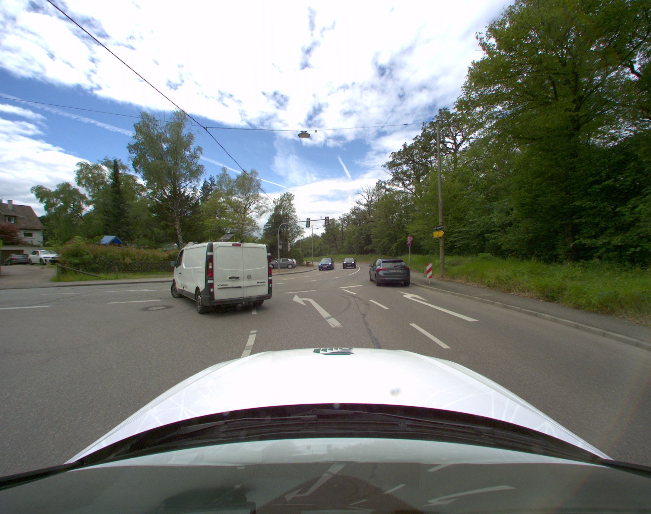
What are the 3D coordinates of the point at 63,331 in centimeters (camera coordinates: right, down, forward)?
(-564, 159, 515)

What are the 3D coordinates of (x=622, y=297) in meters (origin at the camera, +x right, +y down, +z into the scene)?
(6.55, 0.93, 5.46)

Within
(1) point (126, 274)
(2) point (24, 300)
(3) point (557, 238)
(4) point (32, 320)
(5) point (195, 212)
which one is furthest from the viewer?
(5) point (195, 212)

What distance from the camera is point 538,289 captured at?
24.8 ft

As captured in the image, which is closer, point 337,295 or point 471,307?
point 471,307

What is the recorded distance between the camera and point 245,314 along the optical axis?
21.4ft

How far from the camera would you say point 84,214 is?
36481mm

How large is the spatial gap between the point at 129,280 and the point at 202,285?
13795 millimetres

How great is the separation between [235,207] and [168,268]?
24.2 m

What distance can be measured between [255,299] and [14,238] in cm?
6033

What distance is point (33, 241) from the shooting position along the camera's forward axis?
1776 inches

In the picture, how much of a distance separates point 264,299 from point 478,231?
16881mm

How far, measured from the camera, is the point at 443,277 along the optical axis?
1435 centimetres

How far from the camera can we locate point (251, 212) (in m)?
41.6

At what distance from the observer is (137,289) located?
12262 mm

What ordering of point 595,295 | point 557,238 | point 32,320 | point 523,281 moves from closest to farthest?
point 595,295 → point 32,320 → point 523,281 → point 557,238

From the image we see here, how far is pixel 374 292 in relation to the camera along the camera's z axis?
10.2m

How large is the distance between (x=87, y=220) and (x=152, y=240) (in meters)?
14.2

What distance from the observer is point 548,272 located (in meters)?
8.22

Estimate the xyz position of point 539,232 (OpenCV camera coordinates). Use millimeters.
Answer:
(12313, -1324, 14330)

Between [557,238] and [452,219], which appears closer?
[557,238]

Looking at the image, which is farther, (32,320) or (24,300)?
(24,300)

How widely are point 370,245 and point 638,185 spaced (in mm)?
54037
